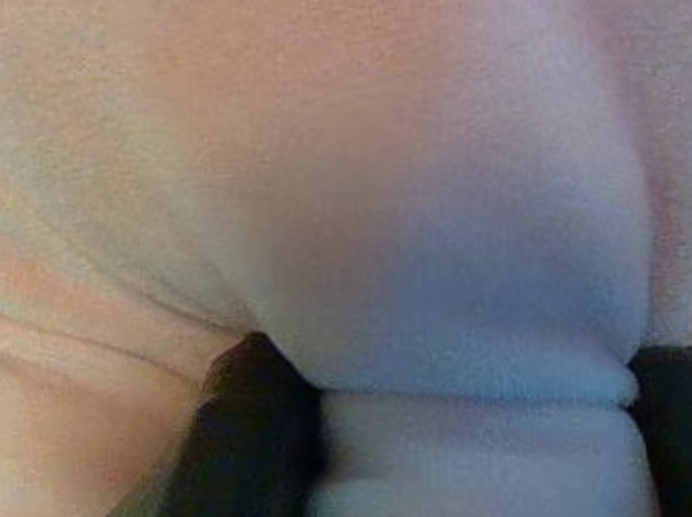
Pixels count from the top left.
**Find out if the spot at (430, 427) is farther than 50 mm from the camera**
Yes

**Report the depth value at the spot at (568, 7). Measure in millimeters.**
62 mm

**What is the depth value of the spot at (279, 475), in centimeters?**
7.2 cm

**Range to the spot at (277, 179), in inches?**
2.7 in

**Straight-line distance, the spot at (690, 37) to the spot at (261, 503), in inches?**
2.1 in

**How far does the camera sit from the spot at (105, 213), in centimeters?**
8.1 cm

